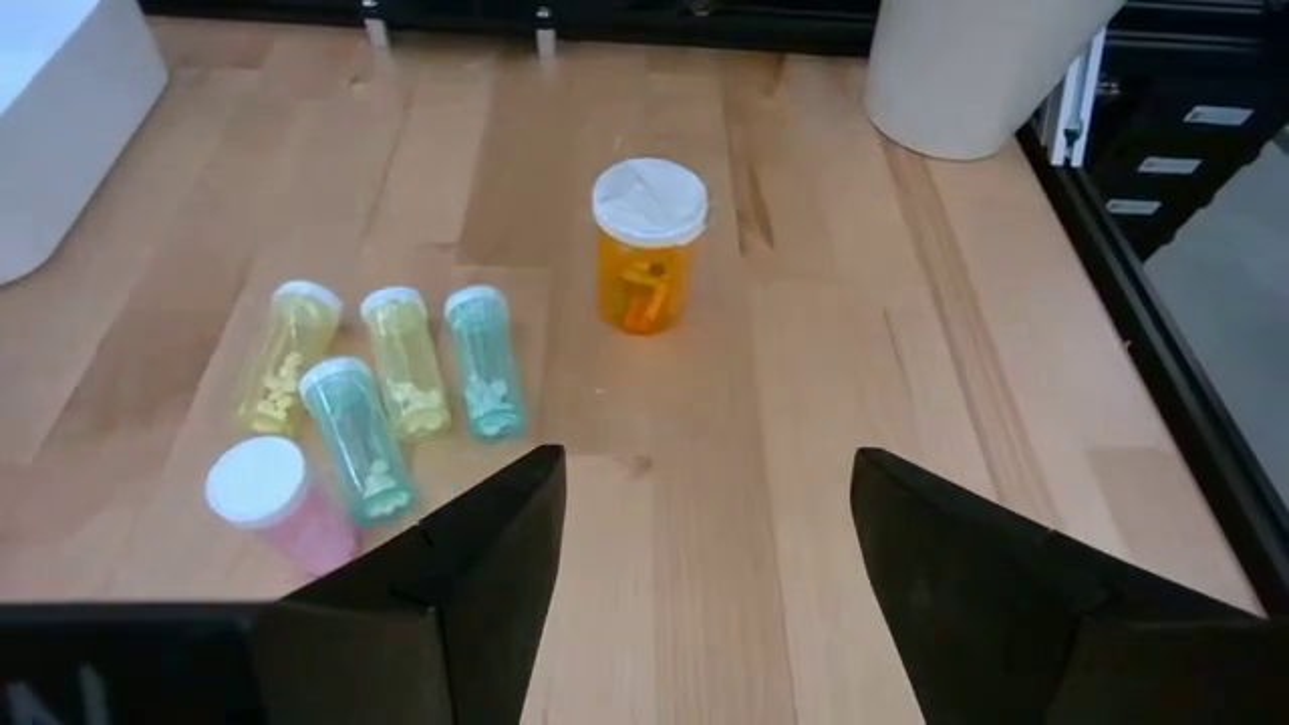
Tell me the distance from the camera to the bottle located at 395,315.
0.269 m

Give me the longest visible dimension of the bottle located at 395,315.
0.064 m

From this photo, how wide is the bottle located at 395,315?
0.023 m

What is the distance between the camera and the round white cap located at 307,288?
0.268 m

